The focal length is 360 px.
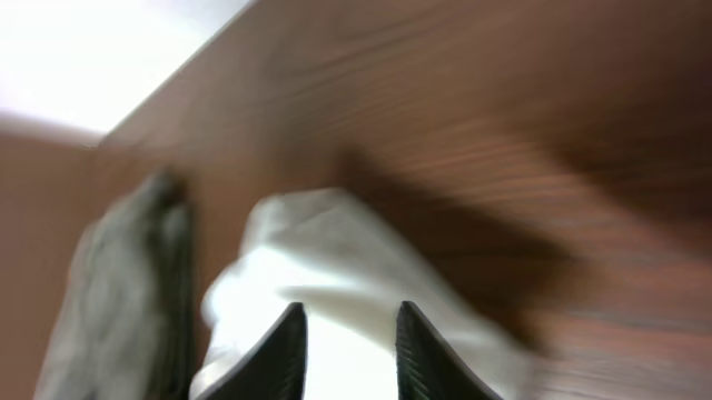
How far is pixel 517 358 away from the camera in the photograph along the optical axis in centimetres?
17.1

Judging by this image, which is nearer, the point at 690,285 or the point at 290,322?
the point at 290,322

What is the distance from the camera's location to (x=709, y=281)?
5.13 inches

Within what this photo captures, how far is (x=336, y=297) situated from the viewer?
18.4cm

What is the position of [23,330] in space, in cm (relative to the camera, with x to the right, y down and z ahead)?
(-67.1, 27.0, 73.1)

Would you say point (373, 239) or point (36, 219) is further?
point (36, 219)

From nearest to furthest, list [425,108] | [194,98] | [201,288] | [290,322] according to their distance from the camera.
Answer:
[290,322]
[425,108]
[201,288]
[194,98]

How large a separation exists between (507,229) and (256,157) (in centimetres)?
25.0

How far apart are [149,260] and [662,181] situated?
1.428ft

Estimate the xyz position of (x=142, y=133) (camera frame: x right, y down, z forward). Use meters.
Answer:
(-0.363, -0.112, 0.621)

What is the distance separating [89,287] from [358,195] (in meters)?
0.346

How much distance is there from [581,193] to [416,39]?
0.462 ft

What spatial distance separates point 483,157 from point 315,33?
0.651ft

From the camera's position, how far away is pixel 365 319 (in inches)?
7.12

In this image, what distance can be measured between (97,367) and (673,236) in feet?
1.535

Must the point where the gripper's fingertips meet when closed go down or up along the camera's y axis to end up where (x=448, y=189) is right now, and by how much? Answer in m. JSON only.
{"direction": "up", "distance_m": 0.040}

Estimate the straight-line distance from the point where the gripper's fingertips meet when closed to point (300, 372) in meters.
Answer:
0.016

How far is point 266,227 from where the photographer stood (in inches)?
8.06

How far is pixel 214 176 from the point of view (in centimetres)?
41.2

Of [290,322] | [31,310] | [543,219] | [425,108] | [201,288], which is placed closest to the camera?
[290,322]

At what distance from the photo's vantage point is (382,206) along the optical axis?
0.784ft

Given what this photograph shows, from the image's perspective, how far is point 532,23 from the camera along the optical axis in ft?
0.608

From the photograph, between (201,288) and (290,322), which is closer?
(290,322)

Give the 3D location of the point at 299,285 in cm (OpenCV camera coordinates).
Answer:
(-2.7, 4.5, 18.6)

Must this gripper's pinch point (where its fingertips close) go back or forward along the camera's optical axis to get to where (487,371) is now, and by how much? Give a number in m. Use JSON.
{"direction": "forward", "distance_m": 0.080}

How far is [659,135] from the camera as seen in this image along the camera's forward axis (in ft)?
0.476

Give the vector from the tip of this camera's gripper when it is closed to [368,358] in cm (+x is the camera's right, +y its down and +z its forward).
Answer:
(0.8, 4.4, 8.2)
